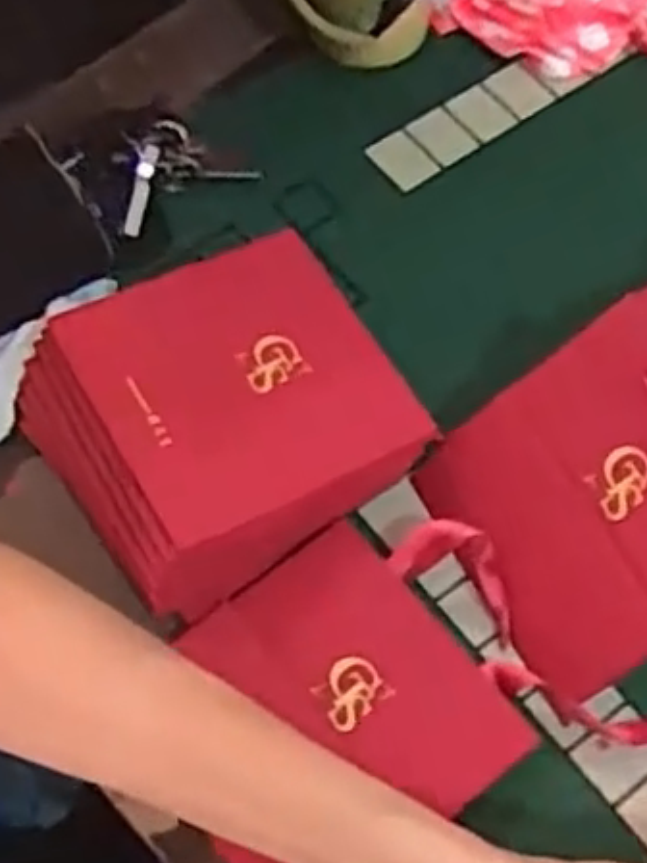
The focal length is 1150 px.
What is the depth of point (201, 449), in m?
0.545
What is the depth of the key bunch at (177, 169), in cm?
65.5
